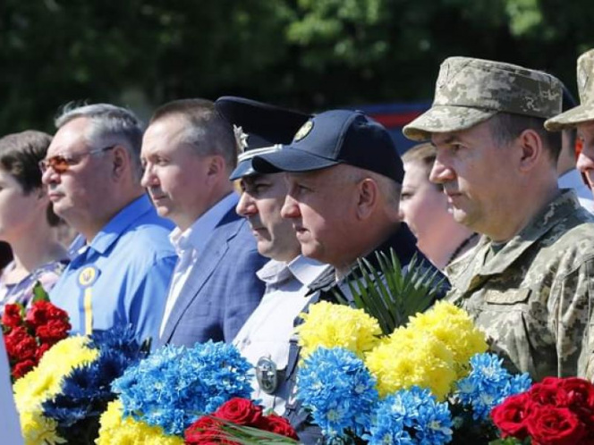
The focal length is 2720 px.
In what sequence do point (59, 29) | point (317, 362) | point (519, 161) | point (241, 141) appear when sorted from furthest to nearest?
point (59, 29)
point (241, 141)
point (519, 161)
point (317, 362)

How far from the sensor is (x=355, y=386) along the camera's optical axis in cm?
685

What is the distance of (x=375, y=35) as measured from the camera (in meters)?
40.0

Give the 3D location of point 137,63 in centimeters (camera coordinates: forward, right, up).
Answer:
(3917, -230, 229)

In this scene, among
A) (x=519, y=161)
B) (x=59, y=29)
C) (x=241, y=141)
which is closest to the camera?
(x=519, y=161)

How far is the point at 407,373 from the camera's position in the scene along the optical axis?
22.9 ft

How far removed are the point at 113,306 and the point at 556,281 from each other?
4988 millimetres

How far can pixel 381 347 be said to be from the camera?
7.14 metres

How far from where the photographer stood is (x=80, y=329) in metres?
12.5

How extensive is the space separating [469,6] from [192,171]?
25.9 metres

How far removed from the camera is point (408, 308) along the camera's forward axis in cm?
780

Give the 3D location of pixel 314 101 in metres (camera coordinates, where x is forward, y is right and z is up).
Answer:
(45.25, 0.29, 2.02)

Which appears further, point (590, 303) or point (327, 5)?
point (327, 5)

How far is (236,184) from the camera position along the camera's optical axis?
42.9ft

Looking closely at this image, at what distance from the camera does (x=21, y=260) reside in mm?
15454

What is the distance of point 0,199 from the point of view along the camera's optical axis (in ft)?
49.5

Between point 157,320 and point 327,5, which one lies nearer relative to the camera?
point 157,320

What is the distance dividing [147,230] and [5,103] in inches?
962

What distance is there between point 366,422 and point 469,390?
0.32 metres

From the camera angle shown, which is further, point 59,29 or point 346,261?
point 59,29

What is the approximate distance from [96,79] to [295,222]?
29197mm

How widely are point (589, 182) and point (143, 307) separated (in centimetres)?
515

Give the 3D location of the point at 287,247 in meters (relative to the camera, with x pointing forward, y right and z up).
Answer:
(10.05, -0.03, -0.09)
